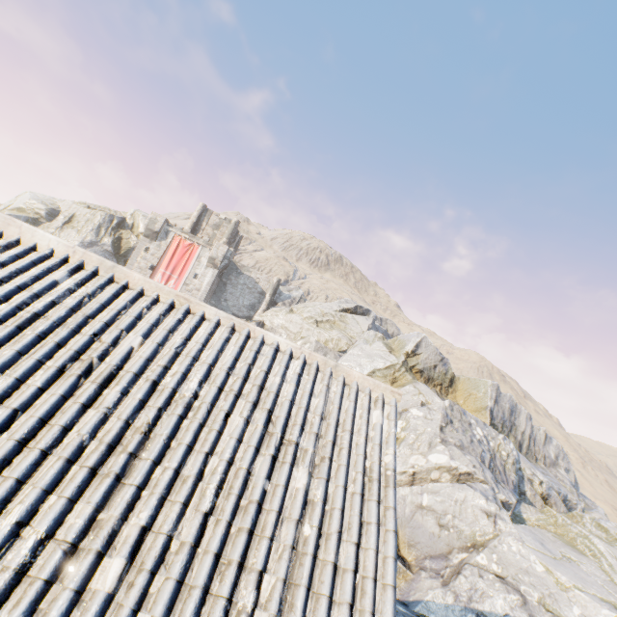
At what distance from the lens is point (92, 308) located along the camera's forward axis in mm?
3227

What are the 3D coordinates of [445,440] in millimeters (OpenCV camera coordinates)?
(6464, 6192, 14516)

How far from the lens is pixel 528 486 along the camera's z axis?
59.7 ft

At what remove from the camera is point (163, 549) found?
221 centimetres

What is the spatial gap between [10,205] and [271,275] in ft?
152

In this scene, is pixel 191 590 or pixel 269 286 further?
pixel 269 286

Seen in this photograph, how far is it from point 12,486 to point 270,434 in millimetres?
1913

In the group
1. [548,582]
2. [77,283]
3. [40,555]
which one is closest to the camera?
[40,555]

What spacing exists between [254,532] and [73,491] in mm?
1373

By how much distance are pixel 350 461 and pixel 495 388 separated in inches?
994

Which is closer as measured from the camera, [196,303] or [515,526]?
[196,303]

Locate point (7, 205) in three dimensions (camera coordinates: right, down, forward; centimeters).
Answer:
(-3677, -1253, 3766)

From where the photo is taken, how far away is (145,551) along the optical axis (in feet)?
7.18

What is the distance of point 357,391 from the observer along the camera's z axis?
150 inches

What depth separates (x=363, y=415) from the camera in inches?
142

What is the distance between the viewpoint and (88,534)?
2146 mm

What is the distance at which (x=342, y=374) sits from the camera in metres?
3.88

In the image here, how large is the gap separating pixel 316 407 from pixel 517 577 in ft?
32.0

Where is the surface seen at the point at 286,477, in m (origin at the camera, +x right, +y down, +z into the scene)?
(-0.20, 1.54, 2.81)

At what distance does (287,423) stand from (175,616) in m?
1.58

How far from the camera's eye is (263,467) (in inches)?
110

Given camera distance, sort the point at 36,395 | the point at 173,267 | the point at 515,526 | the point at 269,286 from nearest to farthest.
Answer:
the point at 36,395, the point at 515,526, the point at 173,267, the point at 269,286

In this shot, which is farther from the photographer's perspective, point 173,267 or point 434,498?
point 173,267
